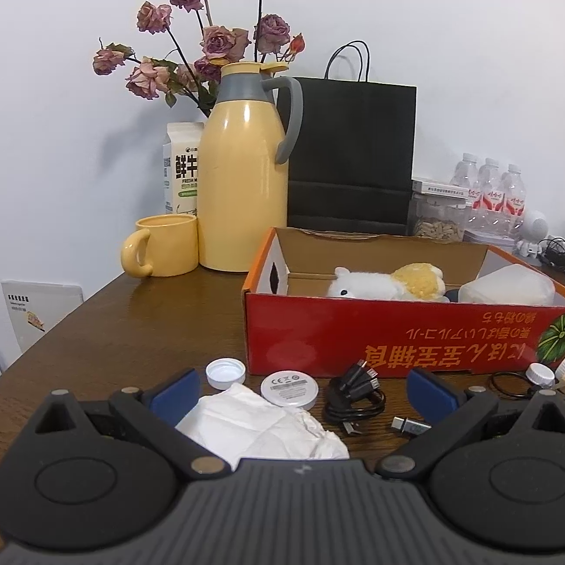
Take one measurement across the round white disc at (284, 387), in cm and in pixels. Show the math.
True size ~ 4.1 cm
Opposite edges: (260, 385), (318, 392)
Size in pixels = sqrt((318 - 260)**2 + (392 - 385)**2) = 58 px
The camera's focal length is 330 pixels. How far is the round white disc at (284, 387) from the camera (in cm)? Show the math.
Distance from the camera = focal length * true size / size in pixels = 330 * 4.1 / 58 = 23.3 cm
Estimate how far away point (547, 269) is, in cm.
61.4
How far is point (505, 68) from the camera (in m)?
0.529
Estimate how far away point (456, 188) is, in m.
0.508
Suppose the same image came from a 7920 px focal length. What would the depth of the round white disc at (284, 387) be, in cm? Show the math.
Distance from the camera = focal length * true size / size in pixels = 7920 * 4.1 / 58 = 559.9 cm
